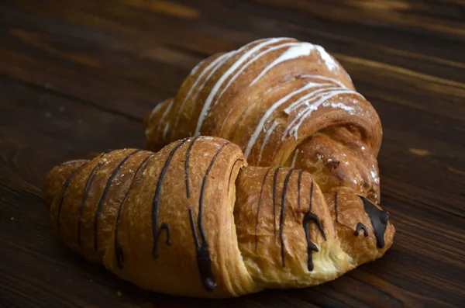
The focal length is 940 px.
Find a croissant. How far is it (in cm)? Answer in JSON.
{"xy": [211, 220], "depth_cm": 39.4}
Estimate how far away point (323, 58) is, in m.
0.479
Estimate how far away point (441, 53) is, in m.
0.605
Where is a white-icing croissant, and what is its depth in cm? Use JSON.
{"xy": [279, 112], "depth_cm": 44.8}
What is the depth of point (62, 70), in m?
0.603
